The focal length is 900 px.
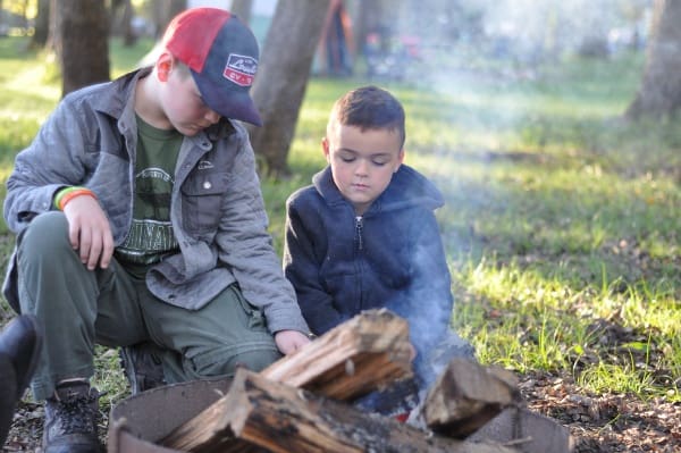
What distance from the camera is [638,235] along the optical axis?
6281mm

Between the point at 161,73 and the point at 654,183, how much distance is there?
6.59 meters

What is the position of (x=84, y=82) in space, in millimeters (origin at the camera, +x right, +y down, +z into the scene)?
(-2551, -1437, 8977)

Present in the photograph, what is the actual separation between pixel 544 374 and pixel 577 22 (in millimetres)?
25529

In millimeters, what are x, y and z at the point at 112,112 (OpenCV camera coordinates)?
(-737, -368, 2918)

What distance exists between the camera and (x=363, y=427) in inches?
83.1

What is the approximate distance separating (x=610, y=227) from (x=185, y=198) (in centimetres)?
426

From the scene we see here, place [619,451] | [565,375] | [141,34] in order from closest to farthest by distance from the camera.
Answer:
[619,451], [565,375], [141,34]

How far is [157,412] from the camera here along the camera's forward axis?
8.13 ft

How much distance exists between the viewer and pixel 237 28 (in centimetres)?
281

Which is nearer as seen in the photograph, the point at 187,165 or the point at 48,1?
the point at 187,165

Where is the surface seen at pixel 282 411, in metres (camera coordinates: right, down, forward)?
(-0.13, 0.41, 2.00)

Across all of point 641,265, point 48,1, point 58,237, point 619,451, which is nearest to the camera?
point 58,237

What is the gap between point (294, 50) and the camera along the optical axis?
7.57 m

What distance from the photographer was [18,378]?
235 centimetres

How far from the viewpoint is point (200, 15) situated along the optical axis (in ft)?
9.30

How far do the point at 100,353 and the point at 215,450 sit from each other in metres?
1.89

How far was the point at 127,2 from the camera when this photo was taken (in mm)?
33125

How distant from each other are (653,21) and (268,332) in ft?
37.5

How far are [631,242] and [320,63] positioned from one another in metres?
19.3

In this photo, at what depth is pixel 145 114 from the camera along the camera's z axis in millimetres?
3025

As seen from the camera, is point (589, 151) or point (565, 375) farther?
point (589, 151)
